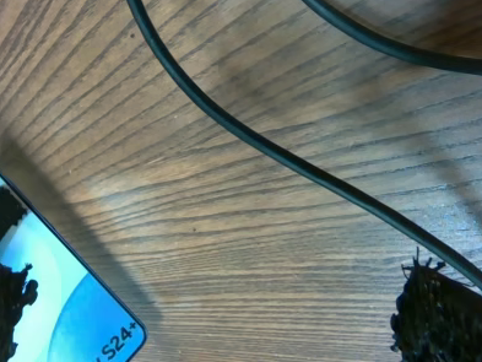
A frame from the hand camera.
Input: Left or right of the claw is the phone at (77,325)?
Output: Compared with the jaws, the phone at (77,325) is off to the left.
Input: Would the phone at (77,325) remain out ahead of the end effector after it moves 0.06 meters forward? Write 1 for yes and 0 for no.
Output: 1
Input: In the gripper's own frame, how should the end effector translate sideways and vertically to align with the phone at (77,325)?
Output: The in-plane displacement from the gripper axis to the phone at (77,325) amounts to 0.079 meters left and 0.121 meters down.
